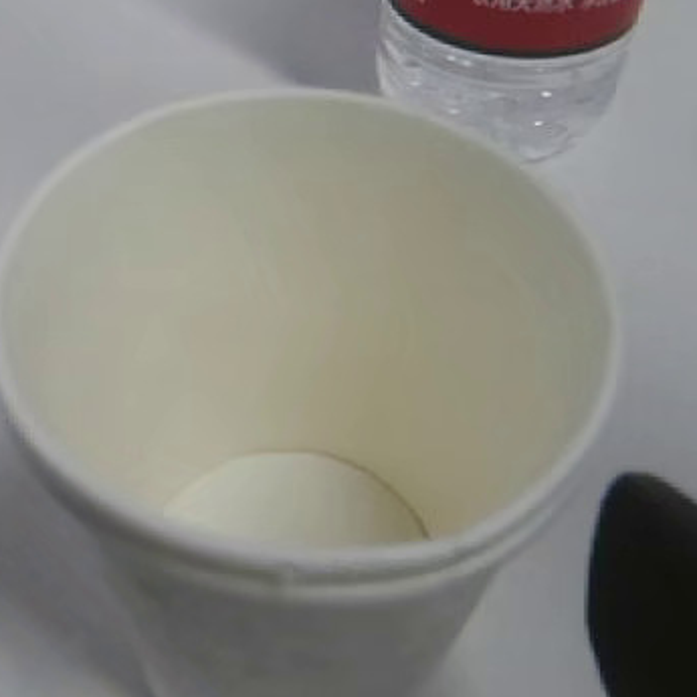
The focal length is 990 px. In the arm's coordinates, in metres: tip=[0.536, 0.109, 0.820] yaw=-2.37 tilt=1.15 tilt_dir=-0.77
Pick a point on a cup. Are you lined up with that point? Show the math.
Cup: pixel (306, 334)
Where the gripper would land, going straight down: (263, 694)
Error right in the picture ≈ 0.009 m
Error up in the picture ≈ 0.045 m
Picture right, in the arm's axes = (cos(yaw), sin(yaw)) = (cos(-2.37), sin(-2.37)) = (-0.717, -0.697)
Picture up, in the arm's axes = (-sin(yaw), cos(yaw)) = (0.697, -0.717)
Move = error right · picture right + error up · picture up = 0.009 · (-0.717, -0.697) + 0.045 · (0.697, -0.717) = (0.025, -0.039) m
Goal = tip + move = (0.536, 0.109) + (0.025, -0.039) = (0.561, 0.070) m
Length of the move = √(0.025² + (-0.039)²) = 0.046 m
Lined up (within 0.02 m)? 0.046 ≥ 0.02, so no
